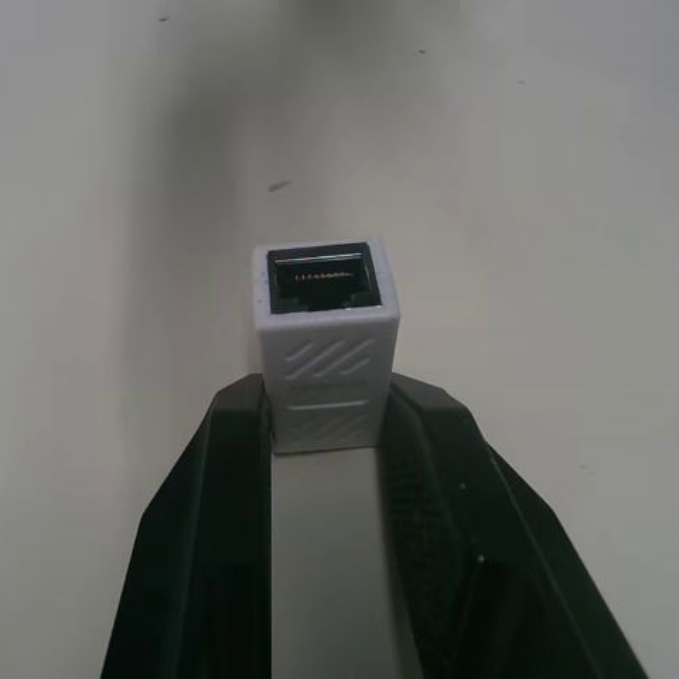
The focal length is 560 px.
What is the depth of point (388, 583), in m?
0.086
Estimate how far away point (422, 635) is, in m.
0.071
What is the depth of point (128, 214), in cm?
14.7
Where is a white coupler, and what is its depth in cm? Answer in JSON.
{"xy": [324, 333], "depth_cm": 8.0}
